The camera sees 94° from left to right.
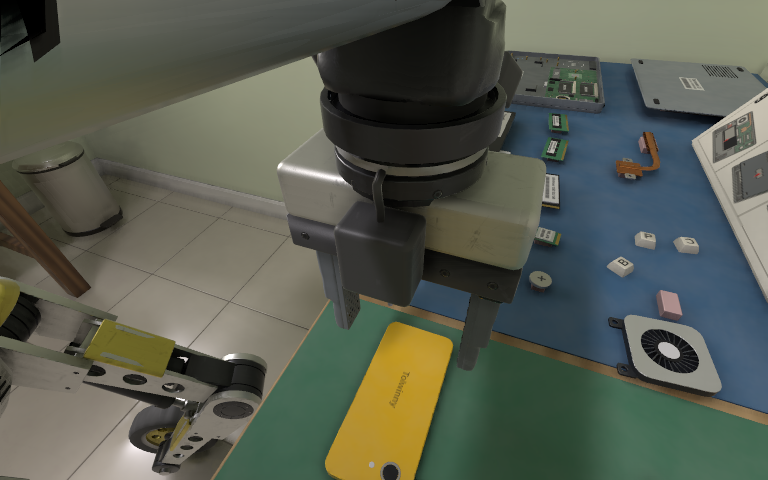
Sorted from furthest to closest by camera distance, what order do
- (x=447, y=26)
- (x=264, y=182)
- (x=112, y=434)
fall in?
(x=264, y=182) → (x=112, y=434) → (x=447, y=26)

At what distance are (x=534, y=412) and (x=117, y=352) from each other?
610mm

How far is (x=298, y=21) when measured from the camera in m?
0.029

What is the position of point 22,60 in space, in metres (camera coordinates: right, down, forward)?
(-0.014, -0.007, 0.014)

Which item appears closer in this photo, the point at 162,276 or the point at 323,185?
the point at 323,185

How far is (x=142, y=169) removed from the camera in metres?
1.952

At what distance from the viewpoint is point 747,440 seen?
245mm

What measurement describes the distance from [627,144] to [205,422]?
0.885 m

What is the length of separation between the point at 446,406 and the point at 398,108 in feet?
0.749

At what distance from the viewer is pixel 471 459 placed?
0.788 feet

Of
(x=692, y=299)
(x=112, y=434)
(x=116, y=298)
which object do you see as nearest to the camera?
(x=692, y=299)

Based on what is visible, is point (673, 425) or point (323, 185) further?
point (673, 425)

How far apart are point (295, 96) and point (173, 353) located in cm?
97.5

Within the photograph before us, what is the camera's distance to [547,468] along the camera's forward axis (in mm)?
235

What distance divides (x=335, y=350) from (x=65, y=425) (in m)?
1.236

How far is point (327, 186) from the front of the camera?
5.98 inches

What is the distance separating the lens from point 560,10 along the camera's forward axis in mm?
863

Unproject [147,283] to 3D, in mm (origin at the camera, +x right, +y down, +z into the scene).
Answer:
(-955, 176, 1457)

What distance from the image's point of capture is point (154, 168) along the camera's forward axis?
1.918 metres

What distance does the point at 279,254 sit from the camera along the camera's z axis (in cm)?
156.6

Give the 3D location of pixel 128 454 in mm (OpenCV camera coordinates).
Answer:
(-697, 585, 984)

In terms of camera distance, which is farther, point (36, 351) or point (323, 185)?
point (36, 351)

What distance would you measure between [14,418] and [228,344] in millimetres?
608
